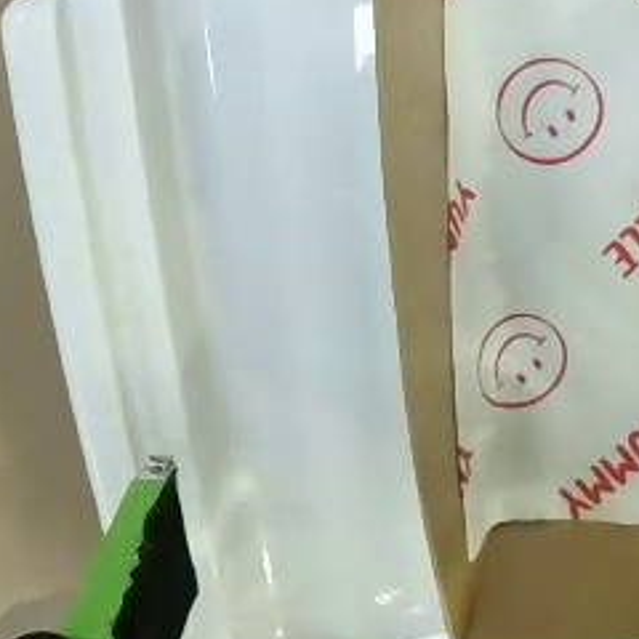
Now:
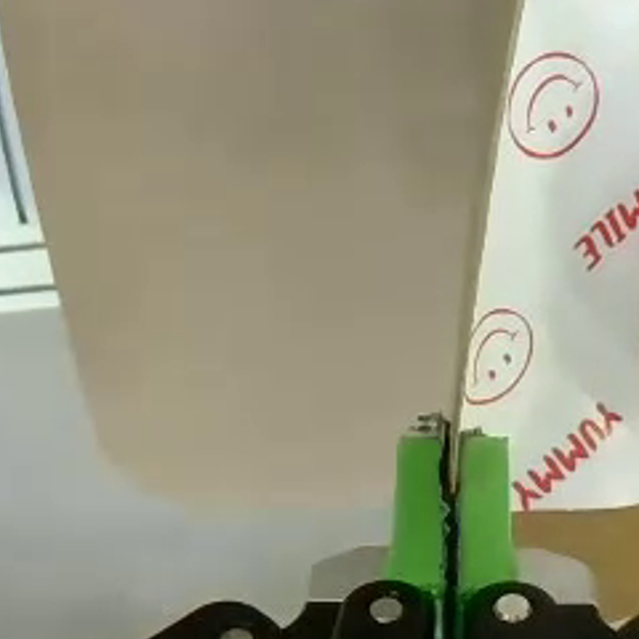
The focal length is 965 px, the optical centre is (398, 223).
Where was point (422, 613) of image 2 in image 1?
on the gripper
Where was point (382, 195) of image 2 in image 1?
out of view
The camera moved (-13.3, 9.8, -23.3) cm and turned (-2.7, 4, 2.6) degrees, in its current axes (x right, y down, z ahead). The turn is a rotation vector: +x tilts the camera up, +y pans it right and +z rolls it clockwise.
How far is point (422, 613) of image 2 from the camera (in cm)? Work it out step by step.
Match in image 1: it moves with the camera, so can't triangulate
Depth by eye ≈ 10.0 cm
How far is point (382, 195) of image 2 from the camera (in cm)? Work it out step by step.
Match in image 1: out of view, so can't triangulate
Depth by eye ≈ 43.2 cm
